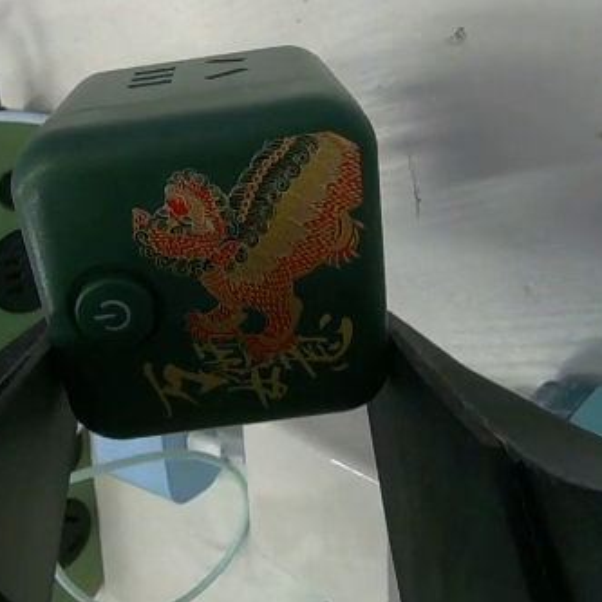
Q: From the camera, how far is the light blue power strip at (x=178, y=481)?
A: 0.256 m
